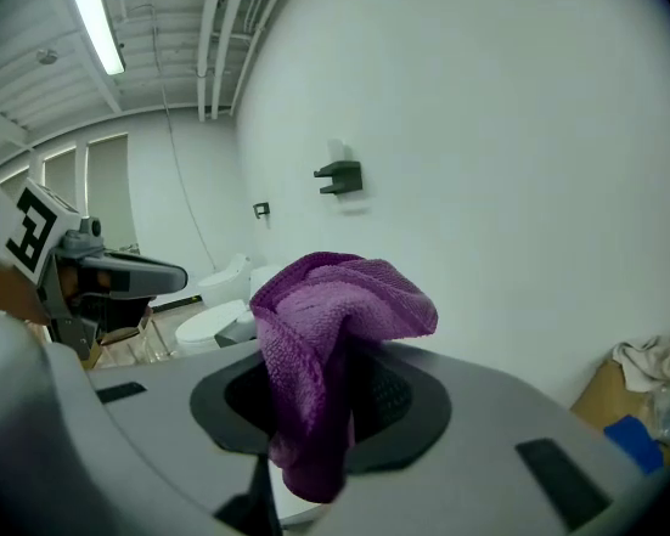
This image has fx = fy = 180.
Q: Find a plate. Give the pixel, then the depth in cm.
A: I don't see any plate in this image.
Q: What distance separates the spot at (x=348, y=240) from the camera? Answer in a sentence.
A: In this image, the depth of the spot at (x=348, y=240) is roughly 75 cm.
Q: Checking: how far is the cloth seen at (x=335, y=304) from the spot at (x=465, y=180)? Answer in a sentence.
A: The Euclidean distance from the cloth seen at (x=335, y=304) to the spot at (x=465, y=180) measures 44 cm.
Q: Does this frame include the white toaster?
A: No
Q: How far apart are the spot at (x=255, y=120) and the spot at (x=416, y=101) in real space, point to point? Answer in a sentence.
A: Between the spot at (x=255, y=120) and the spot at (x=416, y=101), the distance is 157 cm.
